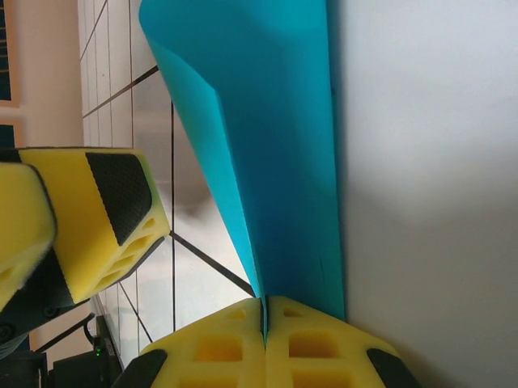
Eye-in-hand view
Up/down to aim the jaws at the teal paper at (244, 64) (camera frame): Up.
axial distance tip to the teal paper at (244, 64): 2 cm.
